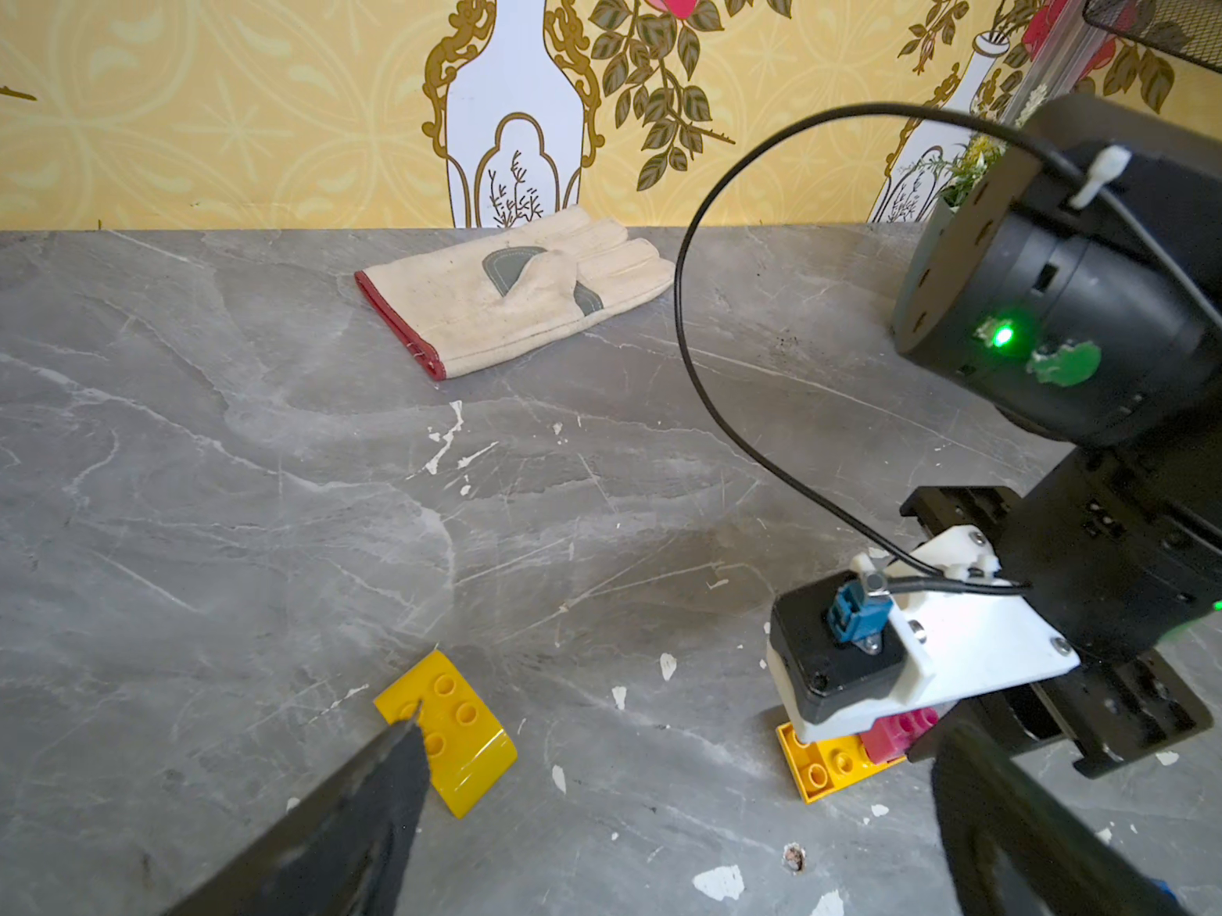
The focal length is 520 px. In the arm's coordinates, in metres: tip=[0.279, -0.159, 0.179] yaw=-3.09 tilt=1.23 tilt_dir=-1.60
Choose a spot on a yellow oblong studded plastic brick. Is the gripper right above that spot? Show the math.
Yellow oblong studded plastic brick: at (449, 742)
Going straight down, the gripper lands at: (586, 876)
Offset right in the picture ≈ -0.064 m
Offset up in the picture ≈ 0.039 m
Picture right, in the arm's axes = (cos(yaw), sin(yaw)) = (cos(-3.09), sin(-3.09)) = (-0.999, -0.052)
Picture up, in the arm's axes = (-sin(yaw), cos(yaw)) = (0.052, -0.999)
Move = offset right × picture right + offset up × picture up = -0.064 × (-0.999, -0.052) + 0.039 × (0.052, -0.999) = (0.066, -0.036) m
Goal = tip + move = (0.279, -0.159) + (0.066, -0.036) = (0.345, -0.195) m
Distance to move = √(0.066² + (-0.036)²) = 0.075 m
Lined up (within 0.02 m)? 0.075 ≥ 0.02, so no
